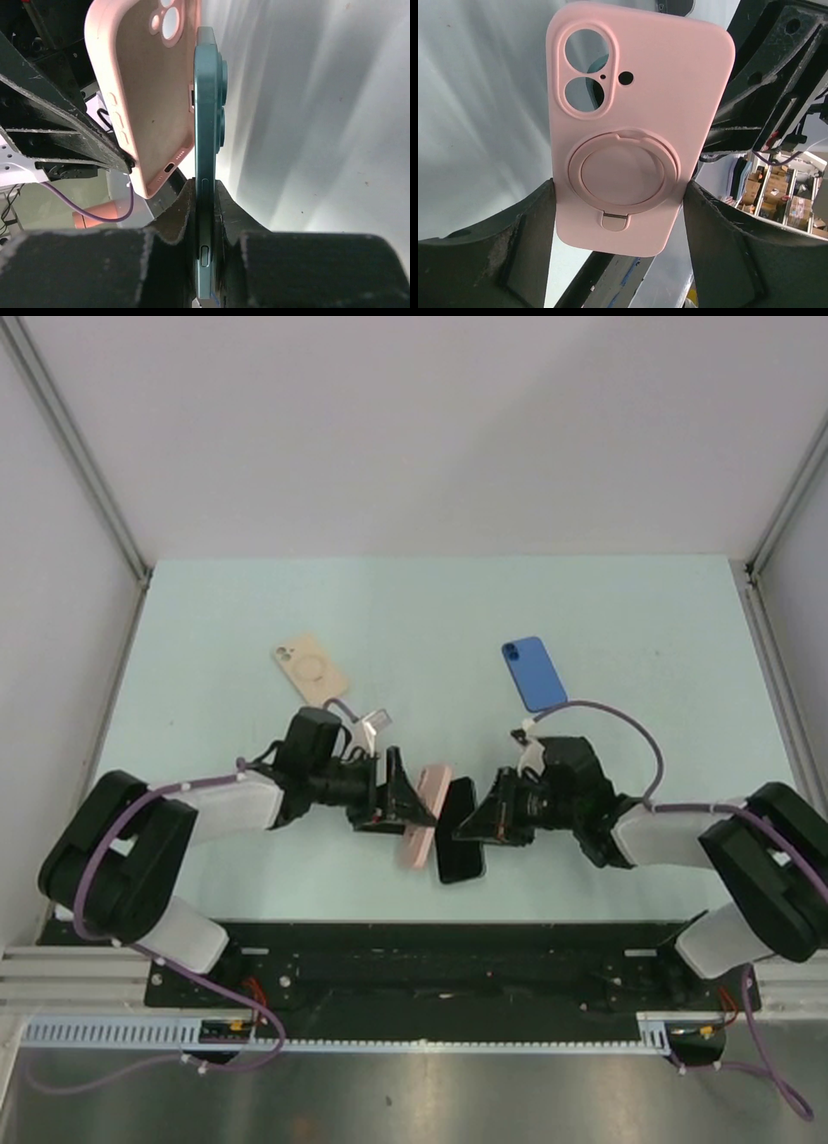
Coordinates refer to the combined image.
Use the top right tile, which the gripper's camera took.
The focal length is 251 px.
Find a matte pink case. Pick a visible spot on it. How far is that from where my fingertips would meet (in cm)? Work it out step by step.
Where the fingertips would meet: pixel (622, 185), depth ≈ 14.9 cm
Matte pink case: pixel (668, 90), depth ≈ 10.5 cm
Forward = object depth − fingertip depth = 10.5 − 14.9 = -4.4 cm
Right of the fingertips ≈ 2.0 cm
Down from the fingertips ≈ -4.5 cm
Total distance = √(forward² + right² + down²) = √((-4.4)² + 2.0² + (-4.5)²) = 6.6 cm
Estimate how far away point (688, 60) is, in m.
0.098
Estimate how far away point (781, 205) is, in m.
4.285
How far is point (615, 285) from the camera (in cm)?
30.2
